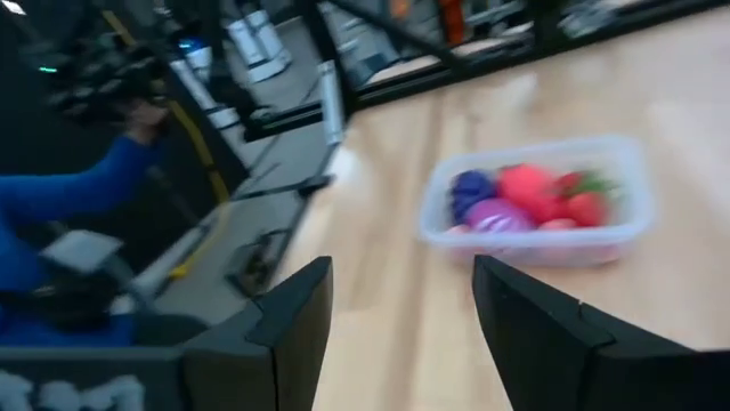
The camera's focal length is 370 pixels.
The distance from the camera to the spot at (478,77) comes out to 25 inches.
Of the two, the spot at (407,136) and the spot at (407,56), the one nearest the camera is the spot at (407,136).
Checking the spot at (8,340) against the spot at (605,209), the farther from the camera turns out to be the spot at (8,340).
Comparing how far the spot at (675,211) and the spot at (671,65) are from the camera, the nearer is the spot at (675,211).
